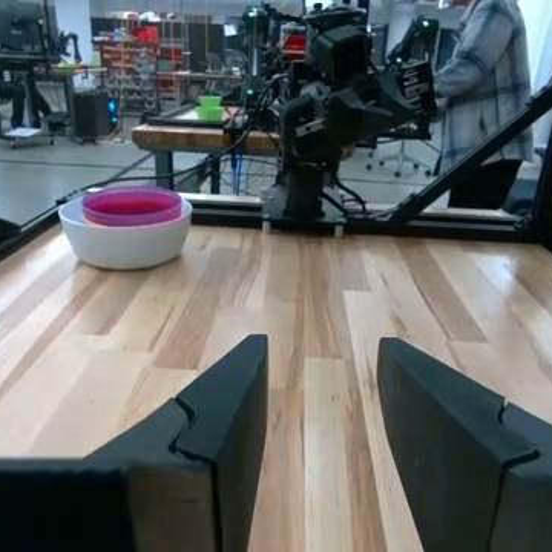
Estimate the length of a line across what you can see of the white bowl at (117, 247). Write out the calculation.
True span ≈ 14.1 cm
Edges: (64, 233), (185, 235)
Span in the image = √((185 - 64)² + (235 - 233)²) = 121 px
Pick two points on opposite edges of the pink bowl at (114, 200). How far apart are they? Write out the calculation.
True span ≈ 12.1 cm
Edges: (83, 207), (180, 207)
Span in the image = 180 - 83 = 97 px
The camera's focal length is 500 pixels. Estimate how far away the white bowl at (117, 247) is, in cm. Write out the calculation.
Distance = focal length · true span / span in the image = 500 · 14.1 / 121 = 58.3 cm
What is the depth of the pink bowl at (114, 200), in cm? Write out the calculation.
Distance = focal length · true span / span in the image = 500 · 12.1 / 97 = 62.4 cm
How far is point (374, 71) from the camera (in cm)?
56.5
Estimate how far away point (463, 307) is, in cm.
54.1
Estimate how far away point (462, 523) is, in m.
0.070
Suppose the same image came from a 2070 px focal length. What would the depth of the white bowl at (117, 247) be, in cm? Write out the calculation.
Distance = focal length · true span / span in the image = 2070 · 14.1 / 121 = 241.2 cm
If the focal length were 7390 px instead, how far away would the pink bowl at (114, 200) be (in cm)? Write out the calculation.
Distance = focal length · true span / span in the image = 7390 · 12.1 / 97 = 921.8 cm
